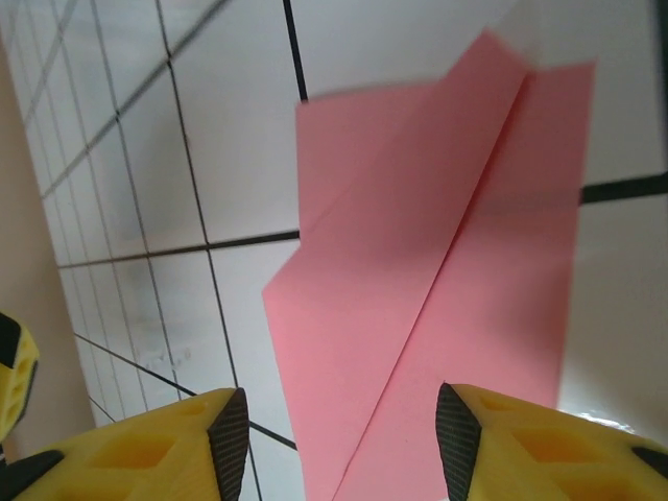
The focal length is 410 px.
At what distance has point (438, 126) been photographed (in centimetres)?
10.9

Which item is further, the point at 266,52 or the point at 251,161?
the point at 251,161

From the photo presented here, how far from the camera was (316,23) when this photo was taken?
0.438 ft

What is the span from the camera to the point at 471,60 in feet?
0.325

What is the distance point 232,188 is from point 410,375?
0.117m

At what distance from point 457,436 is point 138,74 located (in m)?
0.263

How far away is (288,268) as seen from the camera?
172mm

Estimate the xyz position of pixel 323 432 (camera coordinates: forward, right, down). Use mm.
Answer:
(177, -5, 76)

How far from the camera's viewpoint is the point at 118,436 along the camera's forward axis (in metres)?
0.069

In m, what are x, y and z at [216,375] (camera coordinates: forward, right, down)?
(0.250, -0.071, 0.073)

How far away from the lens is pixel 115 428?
7.1 centimetres

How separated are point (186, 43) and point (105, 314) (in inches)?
13.22

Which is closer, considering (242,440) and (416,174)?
(242,440)

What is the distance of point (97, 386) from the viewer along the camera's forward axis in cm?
55.5

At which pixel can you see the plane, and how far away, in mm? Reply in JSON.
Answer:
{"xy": [438, 282], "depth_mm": 119}

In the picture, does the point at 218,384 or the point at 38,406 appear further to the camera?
the point at 38,406

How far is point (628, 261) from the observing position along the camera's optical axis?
8.4 centimetres
